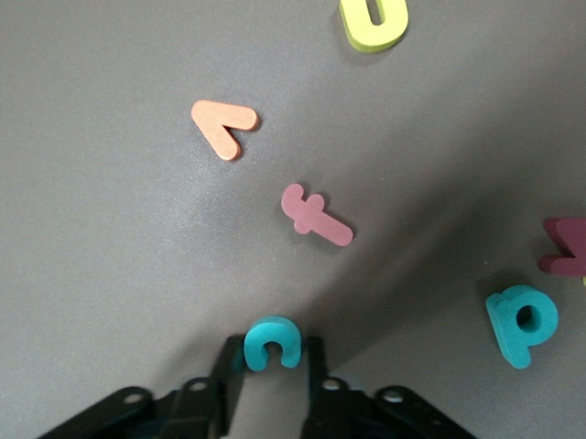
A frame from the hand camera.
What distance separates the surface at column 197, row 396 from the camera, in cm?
11.2 centimetres
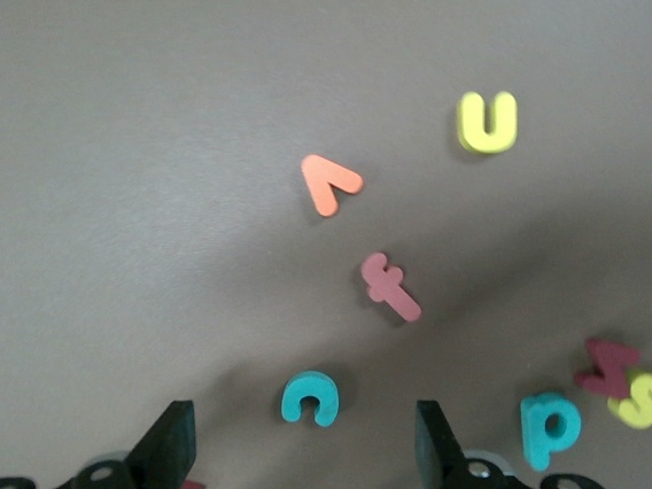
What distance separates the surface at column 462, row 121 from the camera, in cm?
18.8 centimetres
